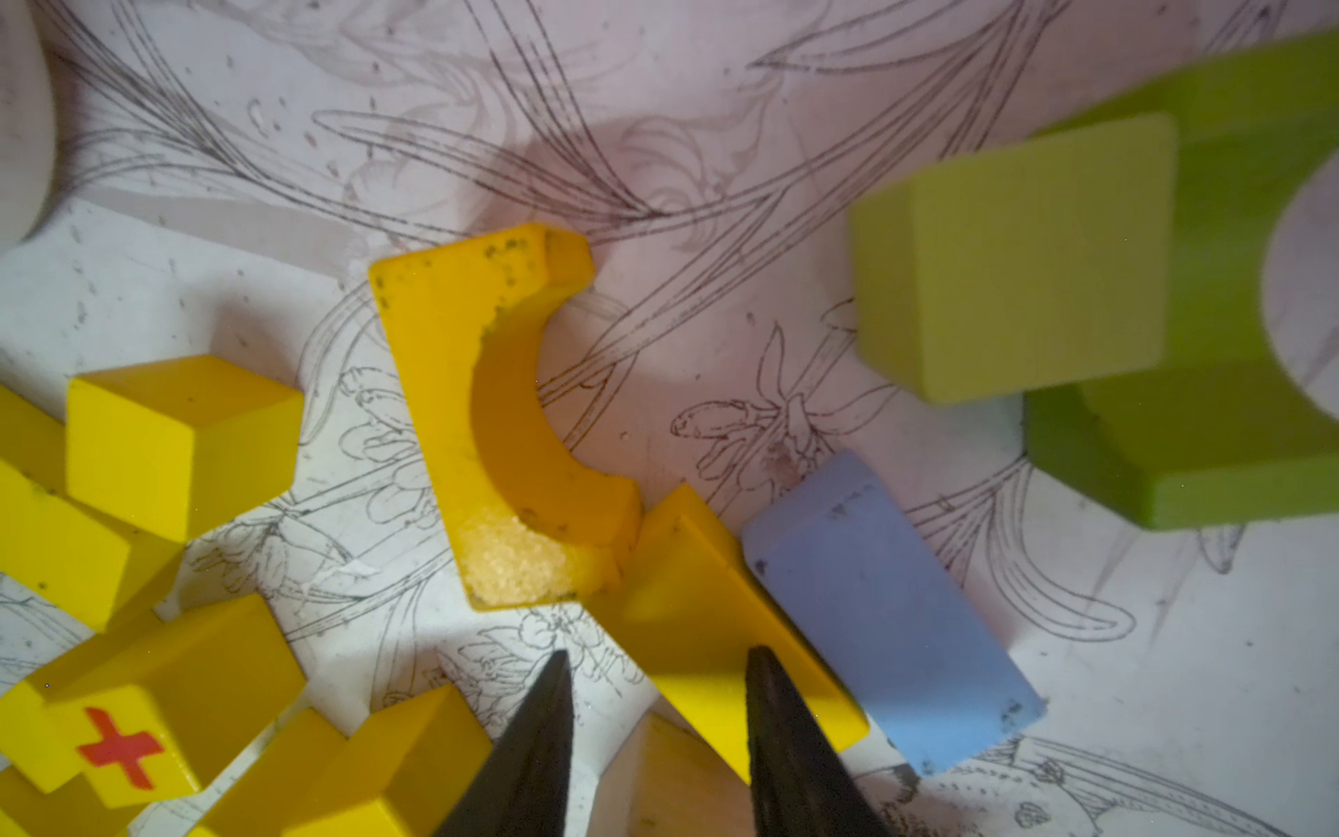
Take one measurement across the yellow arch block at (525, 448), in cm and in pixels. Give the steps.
Real size ≈ 5.6 cm
Edges: (472, 238), (564, 599)
Size in the image = √((564 − 472)² + (599 − 238)²) = 373 px
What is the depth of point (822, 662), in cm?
9.8
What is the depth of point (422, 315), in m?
0.072
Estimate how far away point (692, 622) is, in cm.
9.5
